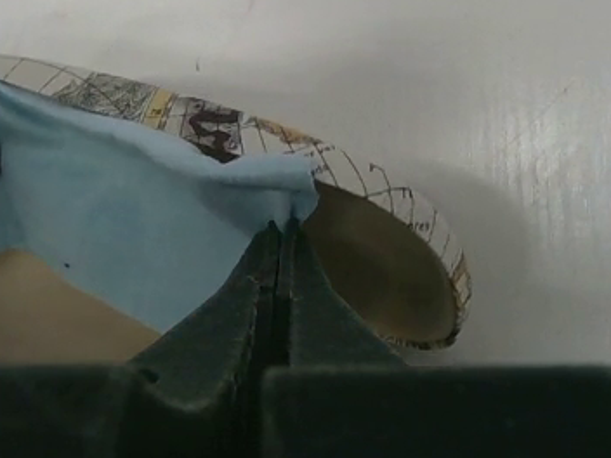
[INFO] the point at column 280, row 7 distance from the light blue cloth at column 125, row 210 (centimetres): 7.3
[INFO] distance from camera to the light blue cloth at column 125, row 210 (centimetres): 17.7
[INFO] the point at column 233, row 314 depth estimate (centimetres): 10.1
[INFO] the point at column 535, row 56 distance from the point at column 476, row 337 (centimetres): 6.9
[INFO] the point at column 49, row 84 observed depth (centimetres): 17.6
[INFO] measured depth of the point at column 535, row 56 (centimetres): 15.8
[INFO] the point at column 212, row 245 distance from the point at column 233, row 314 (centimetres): 7.0
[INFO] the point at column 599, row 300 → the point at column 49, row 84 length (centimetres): 14.5
